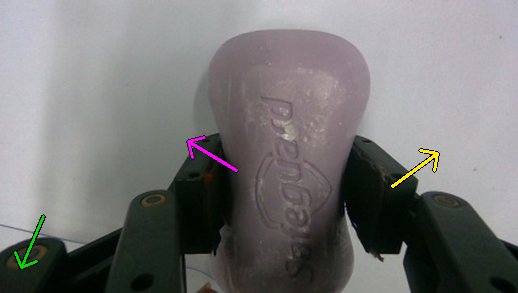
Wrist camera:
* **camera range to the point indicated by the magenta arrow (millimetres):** 108
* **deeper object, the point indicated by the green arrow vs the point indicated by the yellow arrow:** point indicated by the yellow arrow
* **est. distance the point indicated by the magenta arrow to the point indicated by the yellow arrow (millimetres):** 100
